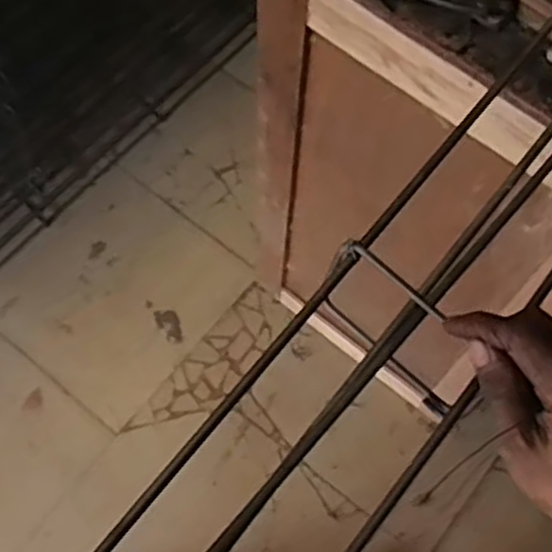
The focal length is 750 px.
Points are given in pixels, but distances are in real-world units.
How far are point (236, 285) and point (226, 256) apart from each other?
0.083 metres

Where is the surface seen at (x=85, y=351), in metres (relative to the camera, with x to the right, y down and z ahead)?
(-0.394, 0.155, 1.532)

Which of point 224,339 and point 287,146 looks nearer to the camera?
point 287,146

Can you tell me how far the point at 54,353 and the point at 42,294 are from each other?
0.448ft

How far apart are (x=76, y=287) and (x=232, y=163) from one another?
457 mm

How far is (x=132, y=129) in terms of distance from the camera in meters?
1.779

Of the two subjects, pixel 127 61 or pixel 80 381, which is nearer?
pixel 80 381

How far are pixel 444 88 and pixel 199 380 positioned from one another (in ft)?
2.939

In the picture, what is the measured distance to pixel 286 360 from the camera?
1570 mm

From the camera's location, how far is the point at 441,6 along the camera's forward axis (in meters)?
0.734

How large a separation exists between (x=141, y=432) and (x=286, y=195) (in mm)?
569

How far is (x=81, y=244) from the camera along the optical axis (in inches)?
64.13

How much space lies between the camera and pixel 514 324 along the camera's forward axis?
39.8 centimetres

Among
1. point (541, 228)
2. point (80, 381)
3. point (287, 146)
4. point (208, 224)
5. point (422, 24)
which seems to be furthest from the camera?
point (208, 224)

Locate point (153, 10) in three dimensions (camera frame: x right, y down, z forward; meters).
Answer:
(-0.272, -0.583, 1.664)

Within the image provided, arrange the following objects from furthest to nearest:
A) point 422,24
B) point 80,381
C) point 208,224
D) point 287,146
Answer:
1. point 208,224
2. point 80,381
3. point 287,146
4. point 422,24

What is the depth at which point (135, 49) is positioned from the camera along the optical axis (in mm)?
1720

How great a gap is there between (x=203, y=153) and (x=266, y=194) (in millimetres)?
570

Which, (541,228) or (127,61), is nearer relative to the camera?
(541,228)

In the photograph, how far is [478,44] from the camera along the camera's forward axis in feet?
2.369

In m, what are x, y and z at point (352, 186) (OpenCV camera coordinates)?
(0.103, -0.123, 1.047)

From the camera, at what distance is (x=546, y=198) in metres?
0.777

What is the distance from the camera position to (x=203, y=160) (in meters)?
1.734
